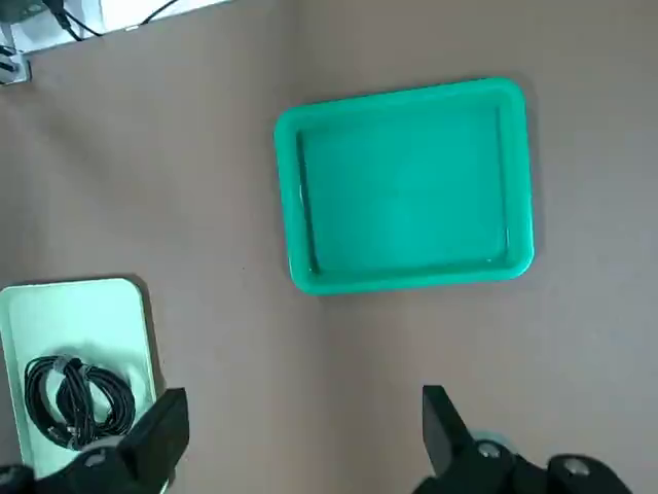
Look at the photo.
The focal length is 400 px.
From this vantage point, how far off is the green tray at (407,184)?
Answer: It's about 56.7 cm away.
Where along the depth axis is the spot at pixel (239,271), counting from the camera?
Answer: About 61.5 cm.
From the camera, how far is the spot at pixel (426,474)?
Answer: Roughly 60.6 cm from the viewpoint.
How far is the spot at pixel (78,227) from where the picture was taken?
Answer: Estimated at 64.6 cm.
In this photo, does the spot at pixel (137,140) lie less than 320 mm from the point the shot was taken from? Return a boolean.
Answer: False
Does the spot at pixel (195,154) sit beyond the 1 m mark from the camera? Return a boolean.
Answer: False
